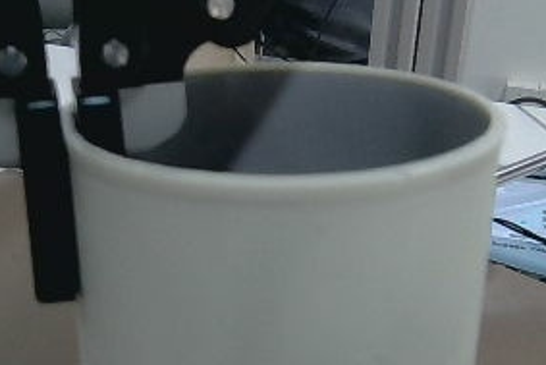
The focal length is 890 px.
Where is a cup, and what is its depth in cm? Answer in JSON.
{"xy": [282, 259], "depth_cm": 14.4}
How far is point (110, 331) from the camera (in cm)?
16.5
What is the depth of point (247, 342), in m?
0.150
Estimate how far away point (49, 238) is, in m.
0.167
